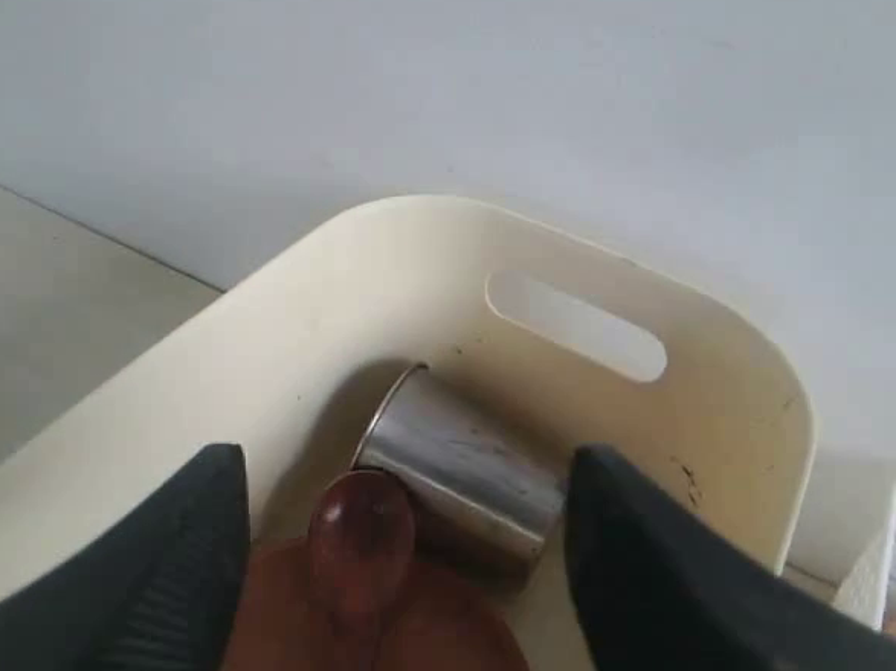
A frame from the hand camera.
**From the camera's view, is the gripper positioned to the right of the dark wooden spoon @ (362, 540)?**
yes

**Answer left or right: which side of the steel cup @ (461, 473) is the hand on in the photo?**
left

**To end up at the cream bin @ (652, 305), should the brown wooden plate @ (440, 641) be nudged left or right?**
right

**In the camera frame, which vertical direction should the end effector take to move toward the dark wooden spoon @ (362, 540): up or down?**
down

